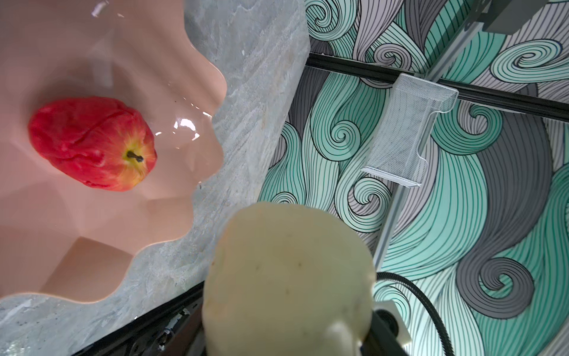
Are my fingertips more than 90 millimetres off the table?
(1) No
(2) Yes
(2)
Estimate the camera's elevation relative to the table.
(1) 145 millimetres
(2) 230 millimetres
(2)
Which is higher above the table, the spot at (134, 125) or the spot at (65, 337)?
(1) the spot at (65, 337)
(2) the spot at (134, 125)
(2)
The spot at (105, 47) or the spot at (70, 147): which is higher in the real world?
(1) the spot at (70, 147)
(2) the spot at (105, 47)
(1)
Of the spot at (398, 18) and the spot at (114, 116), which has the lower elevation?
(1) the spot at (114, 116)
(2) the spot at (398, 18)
(1)
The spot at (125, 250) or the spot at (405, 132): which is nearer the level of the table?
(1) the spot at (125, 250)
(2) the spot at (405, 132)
(1)
